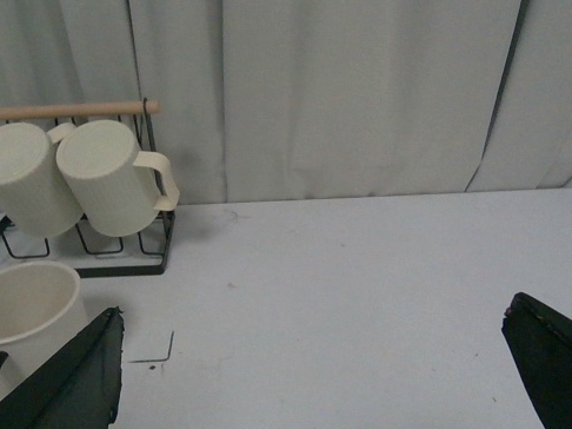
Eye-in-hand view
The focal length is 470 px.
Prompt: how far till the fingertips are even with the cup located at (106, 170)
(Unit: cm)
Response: The cup located at (106, 170) lies ahead of the gripper tips, along the gripper axis, by 30.7 cm.

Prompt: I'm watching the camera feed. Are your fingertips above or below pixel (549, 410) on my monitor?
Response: In the image, the fingertips are above pixel (549, 410).

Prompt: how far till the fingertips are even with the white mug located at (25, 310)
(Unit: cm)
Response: The white mug located at (25, 310) lies ahead of the gripper tips, along the gripper axis, by 23.7 cm.

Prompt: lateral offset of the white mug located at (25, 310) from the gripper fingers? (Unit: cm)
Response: To be in line with the white mug located at (25, 310), the fingertips should slide 21.7 cm to the left.

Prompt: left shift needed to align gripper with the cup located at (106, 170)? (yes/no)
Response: Yes.

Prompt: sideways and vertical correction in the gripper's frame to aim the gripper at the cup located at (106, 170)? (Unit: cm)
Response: The alignment correction needed for the cup located at (106, 170) in the gripper's own frame is 14.6 cm to the left and 11.6 cm down.

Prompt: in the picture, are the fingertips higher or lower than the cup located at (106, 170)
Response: In the picture, the fingertips appear lower than the cup located at (106, 170).

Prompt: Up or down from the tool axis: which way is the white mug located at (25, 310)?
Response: In the gripper's frame, pointing straight at the white mug located at (25, 310) requires the gripper to move down.

